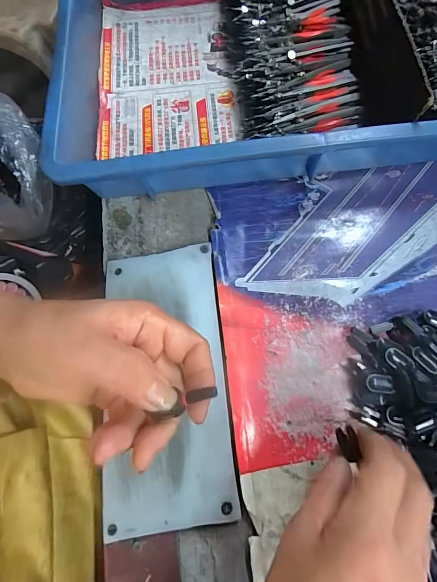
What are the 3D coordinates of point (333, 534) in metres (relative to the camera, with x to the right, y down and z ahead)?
(0.057, 0.113, 0.203)

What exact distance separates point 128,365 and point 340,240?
0.21 m

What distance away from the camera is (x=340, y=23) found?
297 millimetres

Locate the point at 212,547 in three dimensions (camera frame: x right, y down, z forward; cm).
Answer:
(-0.1, 17.0, 30.0)

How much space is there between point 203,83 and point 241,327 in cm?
26.0

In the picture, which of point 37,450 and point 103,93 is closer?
point 37,450

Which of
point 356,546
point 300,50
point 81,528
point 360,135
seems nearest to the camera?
point 356,546

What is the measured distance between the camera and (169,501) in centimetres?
29.9

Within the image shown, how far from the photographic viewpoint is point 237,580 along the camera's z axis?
0.962 feet

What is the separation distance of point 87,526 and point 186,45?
18.26 inches

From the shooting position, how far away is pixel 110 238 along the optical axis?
33.9cm

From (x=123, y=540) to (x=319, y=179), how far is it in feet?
1.05

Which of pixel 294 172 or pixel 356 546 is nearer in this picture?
pixel 356 546

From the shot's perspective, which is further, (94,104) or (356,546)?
(94,104)

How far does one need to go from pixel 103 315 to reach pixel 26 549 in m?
0.17

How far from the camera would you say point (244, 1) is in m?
0.31

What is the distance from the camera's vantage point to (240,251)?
0.33 meters

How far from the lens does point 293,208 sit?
328 millimetres

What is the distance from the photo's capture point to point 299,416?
30.2 centimetres

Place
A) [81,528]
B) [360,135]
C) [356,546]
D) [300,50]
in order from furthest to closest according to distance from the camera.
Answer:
[81,528] > [300,50] > [360,135] > [356,546]

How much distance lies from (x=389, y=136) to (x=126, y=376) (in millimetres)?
248

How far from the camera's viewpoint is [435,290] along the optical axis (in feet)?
1.01

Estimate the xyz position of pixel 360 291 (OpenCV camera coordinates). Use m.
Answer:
(0.125, -0.003, 0.313)
